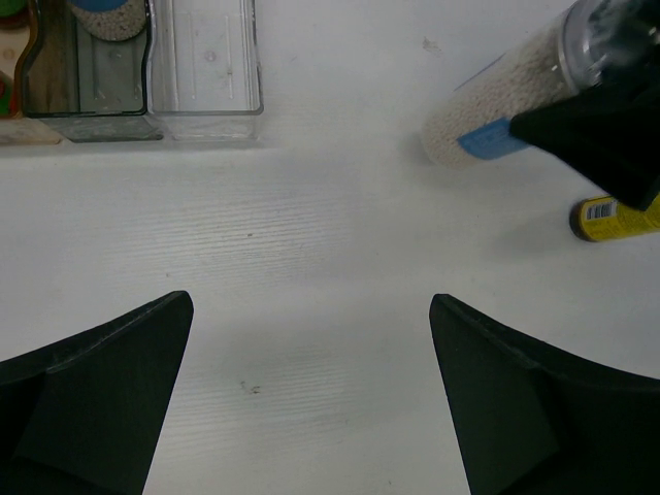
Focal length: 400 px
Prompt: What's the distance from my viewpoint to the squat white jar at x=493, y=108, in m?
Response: 0.230 metres

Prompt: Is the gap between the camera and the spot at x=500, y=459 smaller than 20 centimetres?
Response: yep

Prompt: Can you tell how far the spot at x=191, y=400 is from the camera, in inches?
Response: 12.8 inches

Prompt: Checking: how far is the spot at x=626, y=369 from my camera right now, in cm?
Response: 38.8 centimetres

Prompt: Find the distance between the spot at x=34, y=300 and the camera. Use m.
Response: 0.312 metres

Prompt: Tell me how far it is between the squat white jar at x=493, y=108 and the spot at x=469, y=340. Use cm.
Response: 17.1 centimetres

